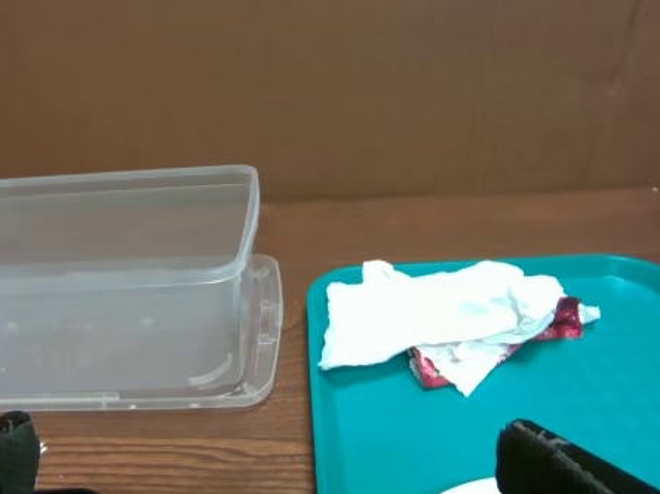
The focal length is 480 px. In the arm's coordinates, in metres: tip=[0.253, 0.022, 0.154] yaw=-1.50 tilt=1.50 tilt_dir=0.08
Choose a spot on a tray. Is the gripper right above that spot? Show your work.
Tray: at (632, 390)
Going straight down, the gripper lands: below the image
Offset right in the image ≈ 0.222 m
Offset up in the image ≈ 0.158 m
Image right, in the arm's axes = (cos(yaw), sin(yaw)) = (cos(-1.50), sin(-1.50)) = (0.071, -0.997)
Image up, in the arm's axes = (-sin(yaw), cos(yaw)) = (0.997, 0.071)
Move = offset right × image right + offset up × image up = 0.222 × (0.071, -0.997) + 0.158 × (0.997, 0.071) = (0.173, -0.210) m
Target = tip + move = (0.253, 0.022) + (0.173, -0.210) = (0.426, -0.188) m
Distance to move = √(0.173² + (-0.210)²) = 0.272 m
Lined up (within 0.02 m)? 0.272 ≥ 0.02, so no
